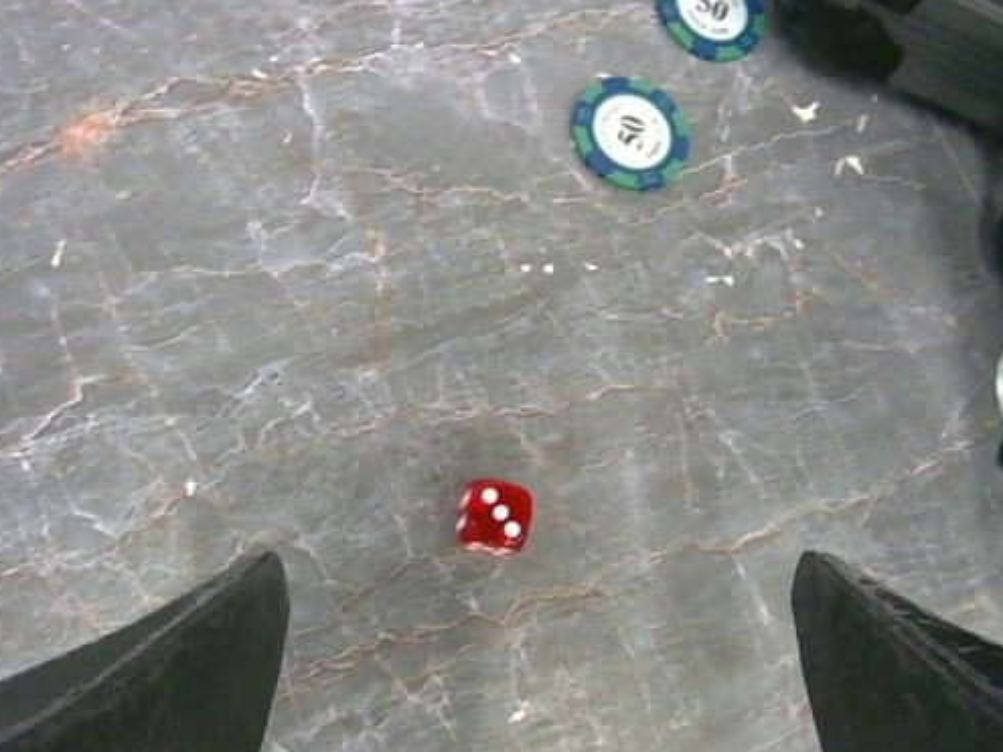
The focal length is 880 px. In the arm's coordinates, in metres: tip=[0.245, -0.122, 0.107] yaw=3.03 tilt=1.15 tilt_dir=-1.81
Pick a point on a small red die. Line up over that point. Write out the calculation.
Small red die: at (495, 515)
Spot straight below the gripper: (449, 622)
Error right in the picture ~ 0.008 m
Error up in the picture ~ 0.027 m
Picture right, in the arm's axes = (cos(yaw), sin(yaw)) = (cos(3.03), sin(3.03)) = (-0.994, 0.111)
Picture up, in the arm's axes = (-sin(yaw), cos(yaw)) = (-0.111, -0.994)
Move = error right * picture right + error up * picture up = 0.008 * (-0.994, 0.111) + 0.027 * (-0.111, -0.994) = (-0.011, -0.026) m
Target = tip + move = (0.245, -0.122) + (-0.011, -0.026) = (0.234, -0.148) m
Length of the move = sqrt((-0.011)**2 + (-0.026)**2) = 0.028 m
Lined up before moving (within 0.02 m)? 0.028 >= 0.02, so no
